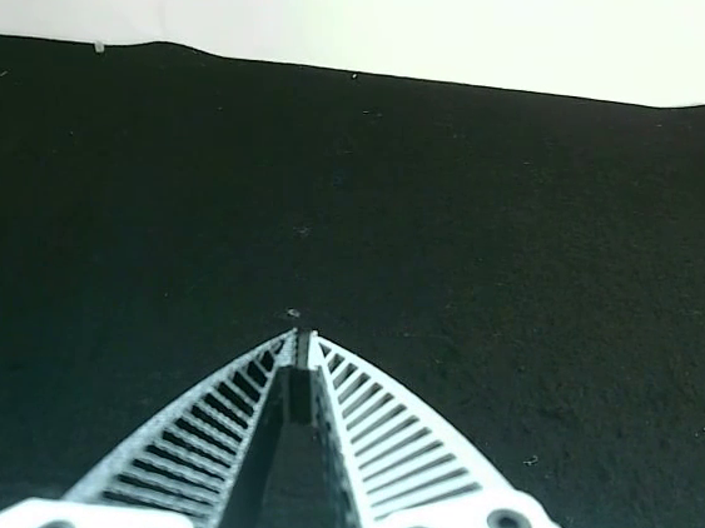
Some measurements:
Query: How far away does the wall seen at column 453, row 18 sit from the point where this was shot?
Result: ~0.365 m.
Query: Report the depth value at pixel column 258, row 189.
Result: ~0.313 m.
Query: How far is it from the wall seen at column 453, row 18 over to pixel column 251, row 411?
Result: ~0.328 m.
Query: So how much further back is pixel column 430, row 126 than pixel column 251, row 411, then?
Result: ~0.248 m.
Query: depth of pixel column 284, row 24
Result: ~0.364 m.
